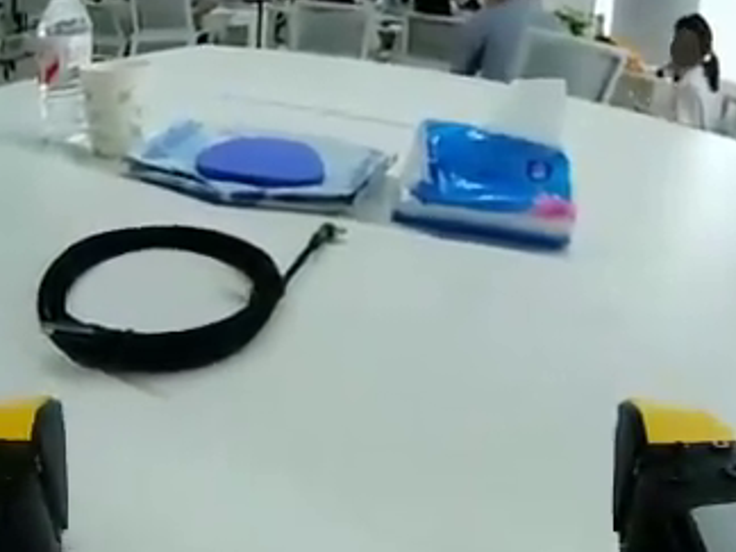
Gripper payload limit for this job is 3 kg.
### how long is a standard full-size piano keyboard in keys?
A standard full-size piano keyboard has 88 keys.

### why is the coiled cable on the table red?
The coiled cable is black, not red.

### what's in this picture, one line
A gripper's view of a white tabletop with a black coiled cable, soft packs, a cup and a bottle, with people and chairs behind.

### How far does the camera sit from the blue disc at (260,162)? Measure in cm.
38.1 cm.

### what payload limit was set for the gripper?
The gripper payload limit is 3 kg.

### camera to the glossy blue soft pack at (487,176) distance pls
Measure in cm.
33.7 cm.

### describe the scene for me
A white table holds a coiled black cable, two soft packs, a paper cup and a clear bottle. Black and yellow gripper fingers show at the lower left and right edges. Chairs and a couple of people are in the background.

